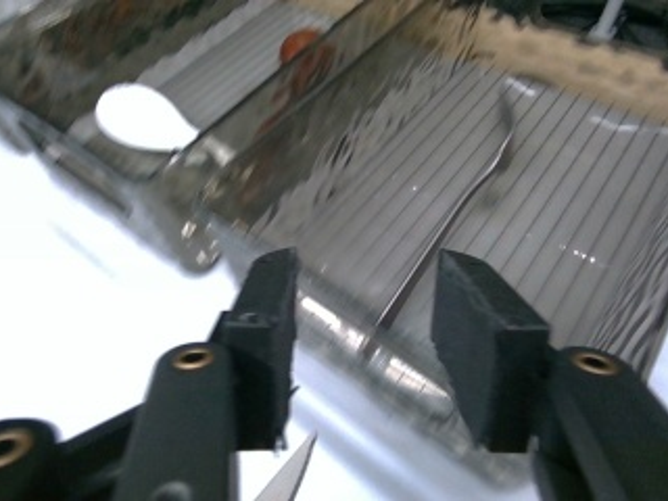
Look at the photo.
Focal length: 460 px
Could you estimate how far the shiny silver utensil at <464, 203> is from the camera?
(A) 14.7 inches
(B) 10.0 inches
(C) 21.7 inches
(B) 10.0 inches
Could you estimate how far the spot at <389, 324> is from the camera?
(A) 8.5 inches
(B) 14.2 inches
(A) 8.5 inches
Could you estimate how far the spot at <497, 335> is from the camera?
(A) 2.7 inches
(B) 4.2 inches
(A) 2.7 inches
Could you estimate how far the spot at <261, 355> is from the camera?
(A) 4.5 inches
(B) 2.7 inches
(B) 2.7 inches
Could you estimate how far the spot at <639, 261> is from the camera?
(A) 4.2 inches
(B) 18.2 inches
(C) 8.7 inches
(C) 8.7 inches
Could you estimate how far the spot at <428, 86> is from the camera?
(A) 8.5 inches
(B) 6.0 inches
(C) 4.3 inches
(D) 11.8 inches
(D) 11.8 inches
Is the spot at <573, 49> more in the foreground than the spot at <59, 393>?
(A) Yes
(B) No
(B) No
